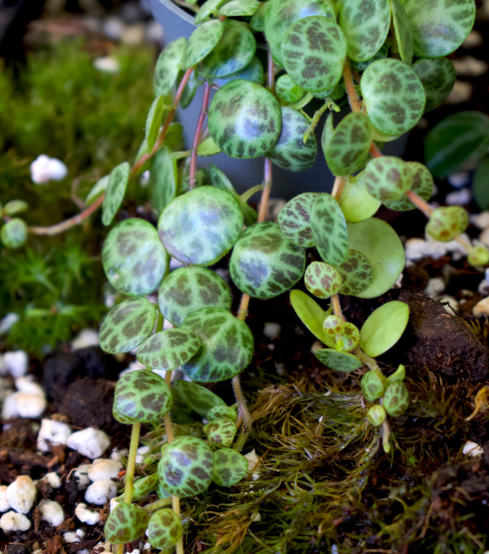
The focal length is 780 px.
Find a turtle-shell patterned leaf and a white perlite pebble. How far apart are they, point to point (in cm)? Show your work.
Turtle-shell patterned leaf: at (200, 225), depth ~ 9.3 cm
White perlite pebble: at (88, 442), depth ~ 10.5 cm
Offset in the image plane ~ 3.3 cm
Depth offset = 10.5 - 9.3 = 1.2 cm
Straight-line distance = sqrt(offset in the image plane**2 + depth offset**2) = sqrt(3.3**2 + 1.2**2) = 3.5 cm
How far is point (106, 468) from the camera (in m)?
0.102
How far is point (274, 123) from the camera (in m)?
0.093
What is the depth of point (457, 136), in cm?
12.7
